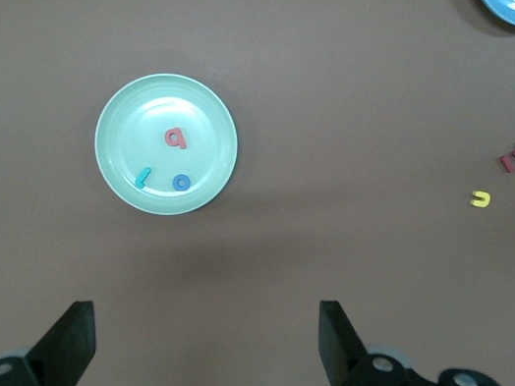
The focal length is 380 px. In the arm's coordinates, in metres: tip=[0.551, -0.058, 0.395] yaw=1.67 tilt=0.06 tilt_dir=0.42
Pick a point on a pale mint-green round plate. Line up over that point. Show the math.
Pale mint-green round plate: pixel (164, 170)
Going straight down, the gripper lands at: (219, 169)
Offset right in the image ≈ -0.080 m
Offset up in the image ≈ -0.001 m
Image right, in the arm's axes = (cos(yaw), sin(yaw)) = (cos(1.67), sin(1.67)) = (-0.099, 0.995)
Image up, in the arm's axes = (-sin(yaw), cos(yaw)) = (-0.995, -0.099)
Move = offset right * image right + offset up * image up = -0.080 * (-0.099, 0.995) + (-0.001) * (-0.995, -0.099) = (0.009, -0.080) m
Target = tip + move = (0.551, -0.058) + (0.009, -0.080) = (0.560, -0.138) m
Length of the move = sqrt(0.009^2 + (-0.080)^2) = 0.081 m
Lined up before moving (within 0.02 m)? 0.081 >= 0.02, so no
